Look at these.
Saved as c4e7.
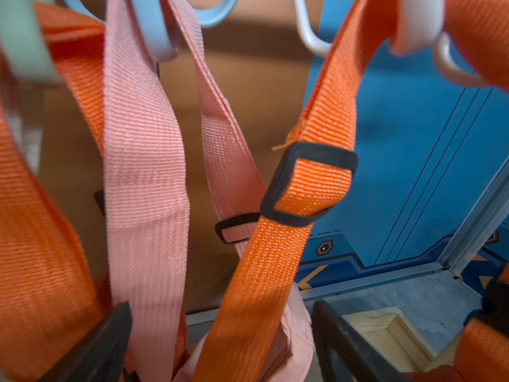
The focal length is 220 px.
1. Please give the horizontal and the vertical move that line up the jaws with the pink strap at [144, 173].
left by 1.3 inches; up by 2.1 inches
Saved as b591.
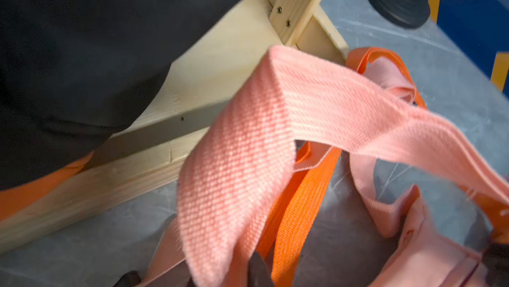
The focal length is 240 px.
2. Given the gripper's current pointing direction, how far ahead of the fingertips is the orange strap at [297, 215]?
roughly 3.4 inches
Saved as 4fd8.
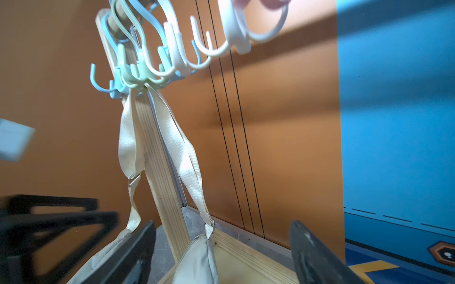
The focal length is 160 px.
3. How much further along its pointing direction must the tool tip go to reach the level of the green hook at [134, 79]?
roughly 7.5 inches
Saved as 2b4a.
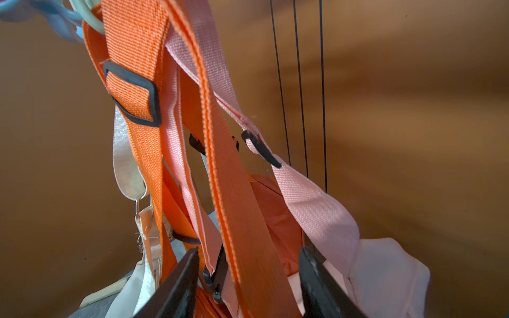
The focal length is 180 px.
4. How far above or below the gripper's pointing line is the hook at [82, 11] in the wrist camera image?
up by 4.4 inches
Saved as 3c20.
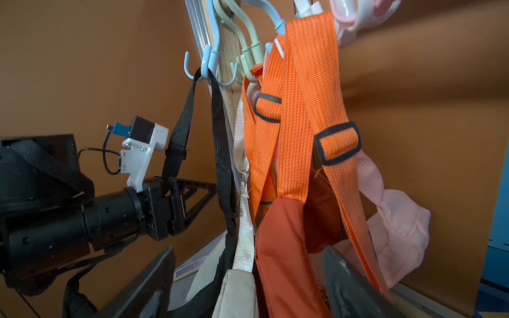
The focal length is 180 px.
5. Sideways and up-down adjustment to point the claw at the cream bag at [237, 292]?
left by 0.7 inches; down by 7.6 inches
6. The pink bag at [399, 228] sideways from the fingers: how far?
right by 8.1 inches
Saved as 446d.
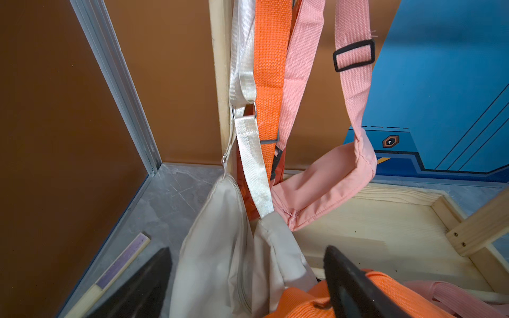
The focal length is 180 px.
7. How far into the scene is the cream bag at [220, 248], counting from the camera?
roughly 11.2 inches
